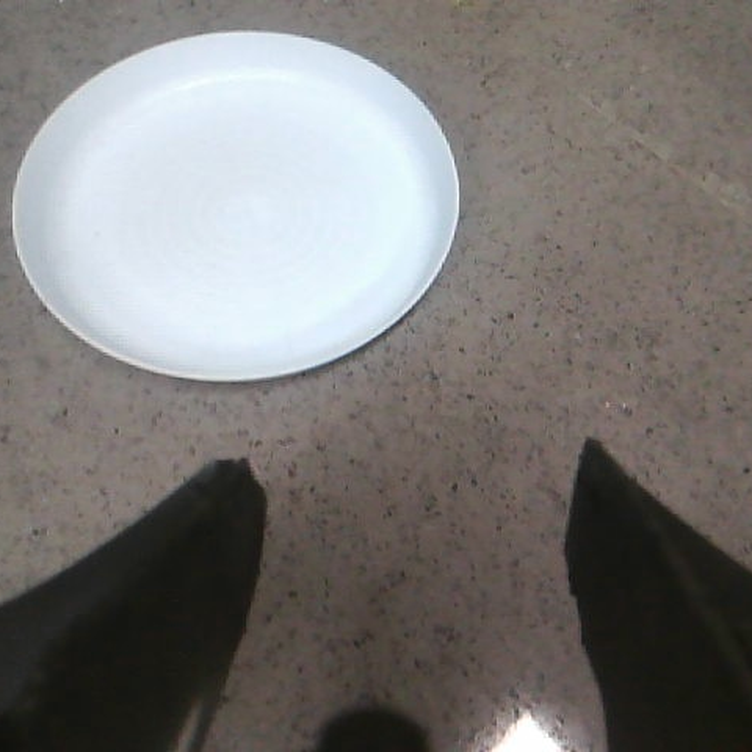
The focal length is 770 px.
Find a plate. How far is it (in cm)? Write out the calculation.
Pixel: (237, 199)
Edges: (13, 206), (458, 206)
Span in the image = 458 - 13 = 445 px
Real span ~ 18.5 cm
Distance = focal length * real span / span in the image = 770 * 18.5 / 445 = 32.0 cm
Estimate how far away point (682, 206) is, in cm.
36.1
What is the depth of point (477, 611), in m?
0.27
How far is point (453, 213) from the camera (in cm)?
33.3
